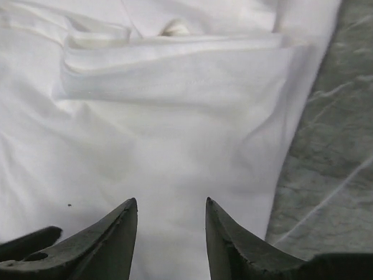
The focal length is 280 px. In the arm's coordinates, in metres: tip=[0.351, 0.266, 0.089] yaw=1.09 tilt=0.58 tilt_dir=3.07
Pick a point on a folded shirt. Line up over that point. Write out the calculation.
Folded shirt: pixel (159, 115)
Spot straight below the gripper: (198, 162)
Offset right in the image ≈ -0.030 m
Offset up in the image ≈ 0.036 m
Image right, in the arm's axes = (cos(yaw), sin(yaw)) = (cos(1.09), sin(1.09)) = (0.462, 0.887)
Image up, in the arm's axes = (-sin(yaw), cos(yaw)) = (-0.887, 0.462)
Move = offset right × image right + offset up × image up = -0.030 × (0.462, 0.887) + 0.036 × (-0.887, 0.462) = (-0.046, -0.010) m
Goal = tip + move = (0.351, 0.266) + (-0.046, -0.010) = (0.305, 0.256) m
Length of the move = √((-0.046)² + (-0.010)²) = 0.047 m
Already lined up (within 0.02 m)? 0.047 ≥ 0.02, so no
